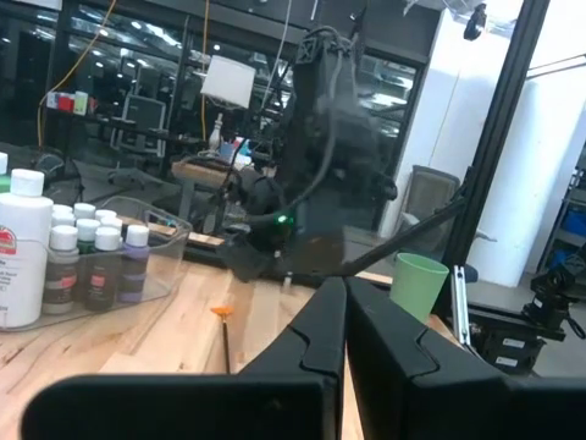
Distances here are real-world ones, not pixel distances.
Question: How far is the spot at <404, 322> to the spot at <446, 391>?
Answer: about 2.8 cm

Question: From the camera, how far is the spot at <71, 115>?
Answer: about 394.2 cm

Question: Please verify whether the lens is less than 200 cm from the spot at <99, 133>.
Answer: no

